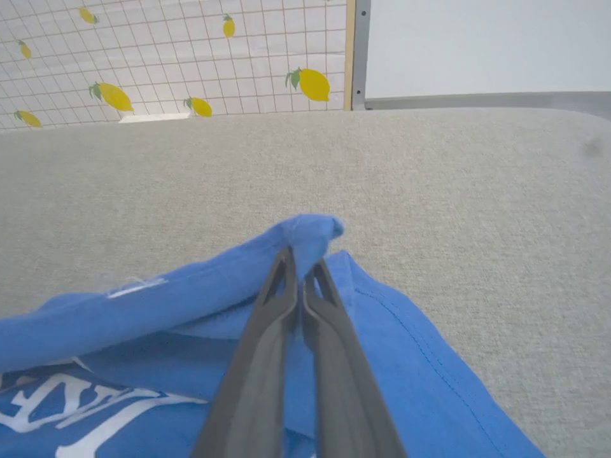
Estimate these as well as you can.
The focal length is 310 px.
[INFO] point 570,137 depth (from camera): 346 mm
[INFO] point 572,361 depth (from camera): 183 mm
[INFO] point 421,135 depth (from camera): 353 mm
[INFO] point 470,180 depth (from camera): 290 mm
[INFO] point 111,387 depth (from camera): 160 mm
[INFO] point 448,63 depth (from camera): 951 mm
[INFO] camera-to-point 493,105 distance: 1038 mm
